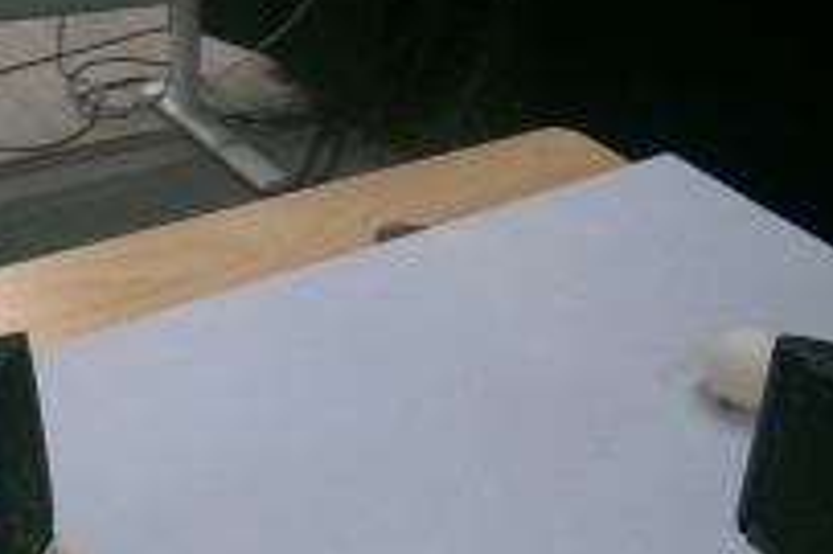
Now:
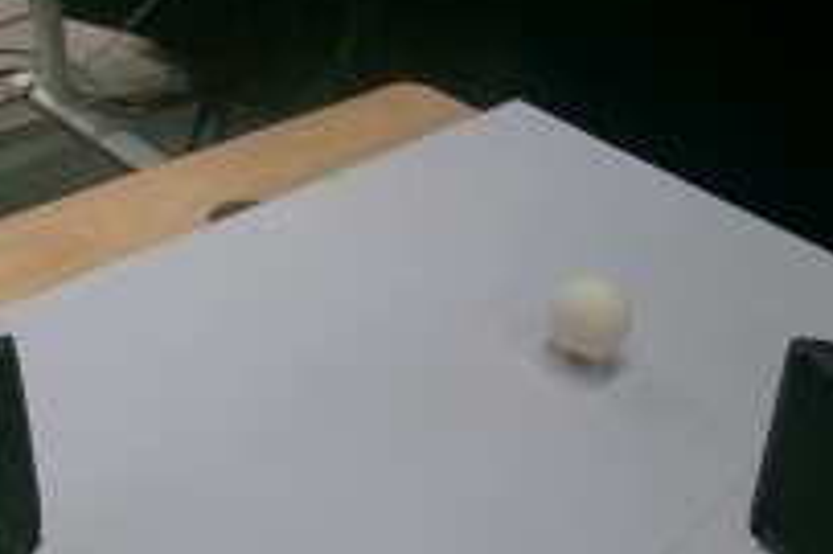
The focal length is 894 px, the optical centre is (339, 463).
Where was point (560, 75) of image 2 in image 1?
[686, 131]
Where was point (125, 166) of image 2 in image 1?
[243, 179]
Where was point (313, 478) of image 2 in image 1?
[480, 488]
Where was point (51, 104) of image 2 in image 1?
[177, 114]
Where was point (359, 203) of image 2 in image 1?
[519, 237]
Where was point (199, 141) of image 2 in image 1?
[316, 163]
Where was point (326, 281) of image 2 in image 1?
[489, 307]
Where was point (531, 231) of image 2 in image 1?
[682, 281]
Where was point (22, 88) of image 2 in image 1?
[152, 96]
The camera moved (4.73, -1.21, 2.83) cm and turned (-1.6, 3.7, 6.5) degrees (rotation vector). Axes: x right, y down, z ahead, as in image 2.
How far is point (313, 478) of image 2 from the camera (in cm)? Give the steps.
In image 1: (480, 488)
Lens distortion: small
Without the rotation = (480, 488) rotated by (1.6, -3.7, -6.5) degrees = (422, 450)
Disparity in x = 422 − 313 = 109 px
Pixels from centre = 422 − 339 = 83 px
Depth = (focal length × move right − pixels from centre × move ahead) / disparity = (894 × 4.73 − 83 × 2.83) / 109 = (4228.62 − 234.89) / 109 = 3993.73 / 109 = 36.6 cm
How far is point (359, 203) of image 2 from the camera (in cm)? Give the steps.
In image 1: (519, 237)
Lens distortion: small
Without the rotation = (519, 237) rotated by (1.6, -3.7, -6.5) degrees = (433, 197)
Disparity in x = 433 − 359 = 74 px
Pixels from centre = 433 − 339 = 94 px
Depth = (focal length × move right − pixels from centre × move ahead) / disparity = (894 × 4.73 − 94 × 2.83) / 74 = (4228.62 − 266.02) / 74 = 3962.6 / 74 = 53.5 cm
